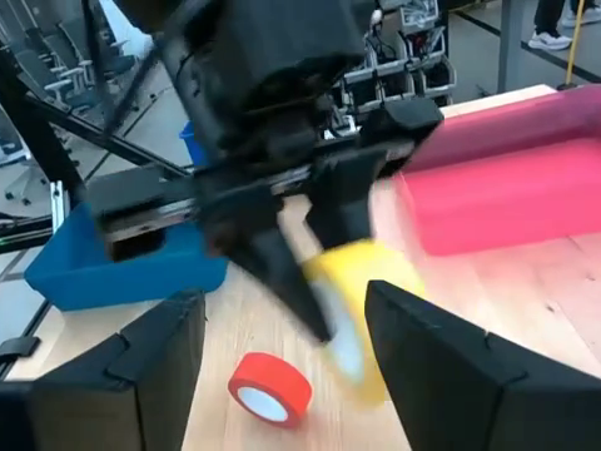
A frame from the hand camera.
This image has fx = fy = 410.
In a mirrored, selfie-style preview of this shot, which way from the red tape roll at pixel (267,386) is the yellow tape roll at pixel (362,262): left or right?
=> Left.
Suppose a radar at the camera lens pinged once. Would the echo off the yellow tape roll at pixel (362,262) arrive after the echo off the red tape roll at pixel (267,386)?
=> No.
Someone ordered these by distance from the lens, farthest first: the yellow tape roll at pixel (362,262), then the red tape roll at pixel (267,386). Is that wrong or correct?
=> Wrong.
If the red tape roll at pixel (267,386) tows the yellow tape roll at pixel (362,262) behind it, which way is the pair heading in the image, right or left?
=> Left.
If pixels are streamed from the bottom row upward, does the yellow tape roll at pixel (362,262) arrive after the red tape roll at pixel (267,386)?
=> Yes.
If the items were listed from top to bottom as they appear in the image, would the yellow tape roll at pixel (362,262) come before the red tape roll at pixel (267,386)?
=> Yes.
